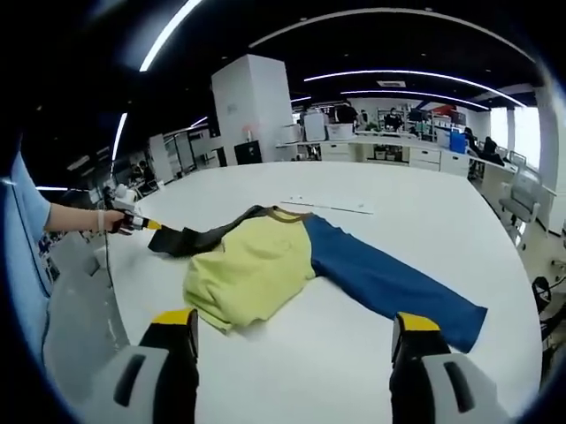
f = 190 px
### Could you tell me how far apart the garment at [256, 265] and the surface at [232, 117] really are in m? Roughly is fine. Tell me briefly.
approx 3.24 m

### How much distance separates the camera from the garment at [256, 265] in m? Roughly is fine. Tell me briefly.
I'd say 0.33 m.

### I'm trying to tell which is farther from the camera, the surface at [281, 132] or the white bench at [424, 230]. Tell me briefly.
The surface at [281, 132] is the more distant one.

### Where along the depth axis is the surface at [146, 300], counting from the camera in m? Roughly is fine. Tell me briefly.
The surface at [146, 300] sits about 0.28 m away.

